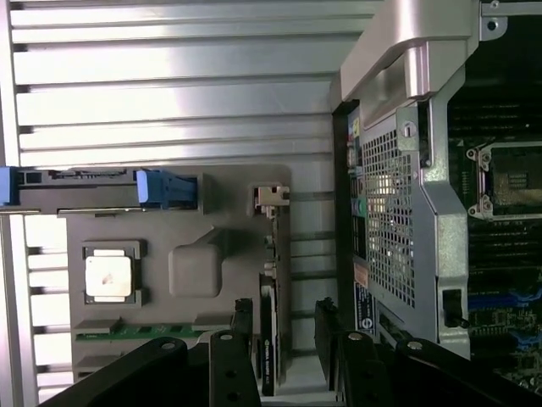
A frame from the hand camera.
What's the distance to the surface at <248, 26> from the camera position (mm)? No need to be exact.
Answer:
328 millimeters
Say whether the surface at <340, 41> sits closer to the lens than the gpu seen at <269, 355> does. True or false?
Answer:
false
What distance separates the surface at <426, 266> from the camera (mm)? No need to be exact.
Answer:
179 millimeters
